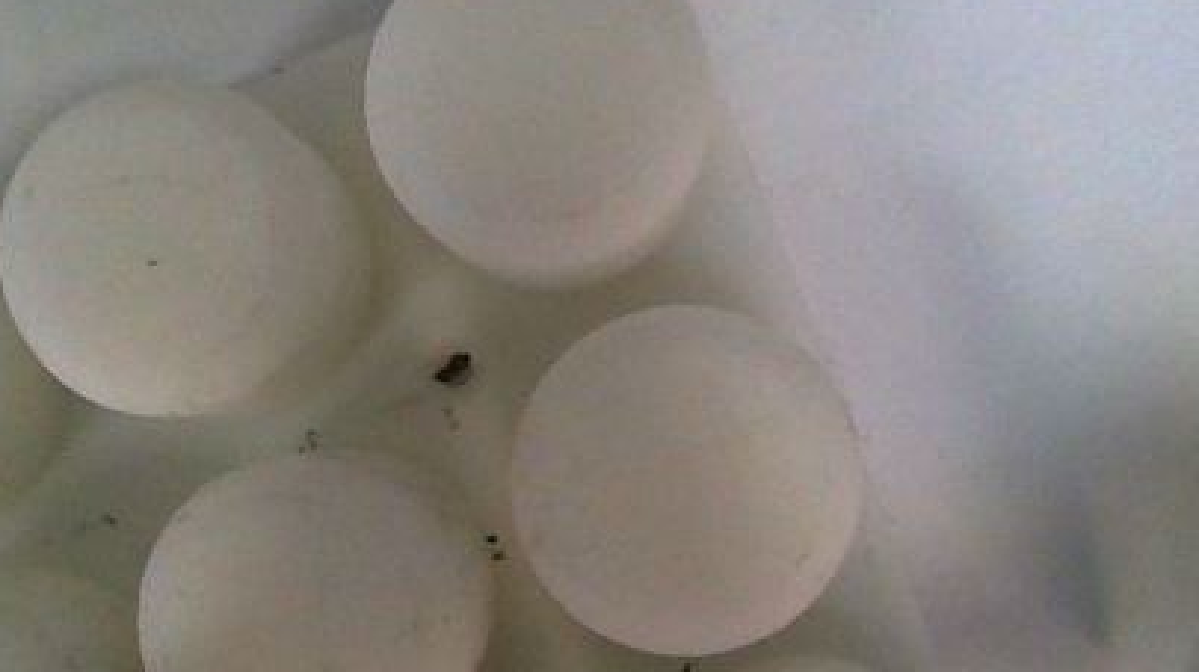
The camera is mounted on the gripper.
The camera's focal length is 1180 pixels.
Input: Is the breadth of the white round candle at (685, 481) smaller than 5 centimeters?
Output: Yes.
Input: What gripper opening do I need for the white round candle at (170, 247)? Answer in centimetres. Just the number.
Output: 2.6
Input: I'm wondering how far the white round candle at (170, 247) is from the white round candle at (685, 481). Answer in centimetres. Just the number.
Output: 4.1
